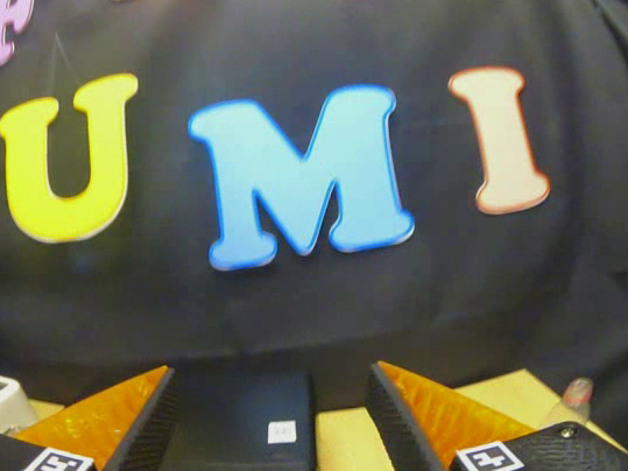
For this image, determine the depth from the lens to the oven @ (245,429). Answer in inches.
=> 14.8 in
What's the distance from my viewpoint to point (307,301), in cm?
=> 62.0 cm
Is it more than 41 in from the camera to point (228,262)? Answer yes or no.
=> no
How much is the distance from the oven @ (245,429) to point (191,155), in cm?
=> 46.8 cm
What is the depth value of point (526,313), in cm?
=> 64.6 cm
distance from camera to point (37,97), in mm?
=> 510 mm
